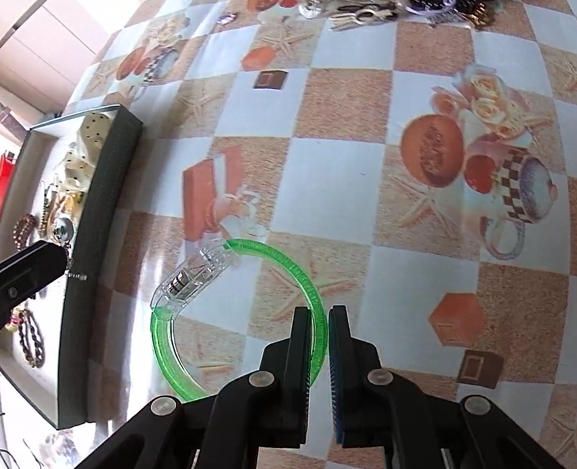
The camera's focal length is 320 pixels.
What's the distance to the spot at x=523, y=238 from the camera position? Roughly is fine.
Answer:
I'd say 6 inches.
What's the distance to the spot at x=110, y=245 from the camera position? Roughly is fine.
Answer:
I'd say 10 inches.
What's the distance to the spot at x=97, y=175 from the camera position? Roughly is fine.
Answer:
I'd say 9 inches.
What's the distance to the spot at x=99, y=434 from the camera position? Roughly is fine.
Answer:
I'd say 8 inches.
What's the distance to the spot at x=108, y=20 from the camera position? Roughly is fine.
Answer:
I'd say 22 inches.
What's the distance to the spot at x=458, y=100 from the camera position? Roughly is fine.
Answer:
I'd say 7 inches.
